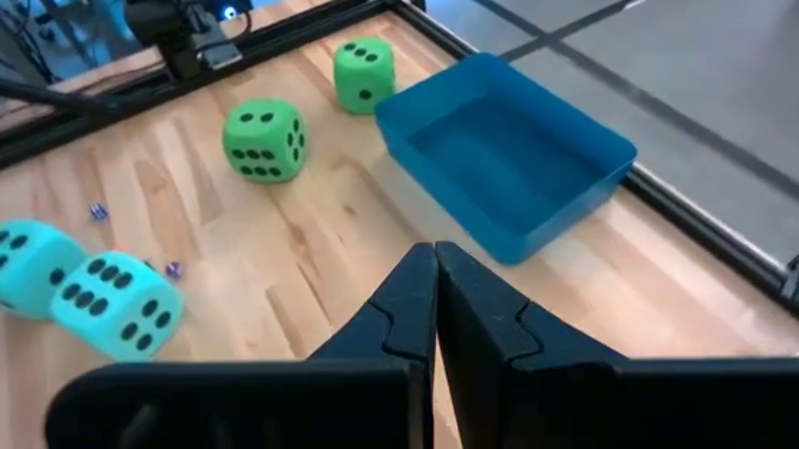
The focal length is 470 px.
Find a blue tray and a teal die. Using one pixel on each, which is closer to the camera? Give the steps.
Blue tray: at (517, 161), depth ~ 57.6 cm
Teal die: at (16, 264), depth ~ 45.5 cm
Depths: 45.5 < 57.6
Answer: teal die
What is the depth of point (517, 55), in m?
2.149
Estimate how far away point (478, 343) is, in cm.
6.9
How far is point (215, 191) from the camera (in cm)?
60.2
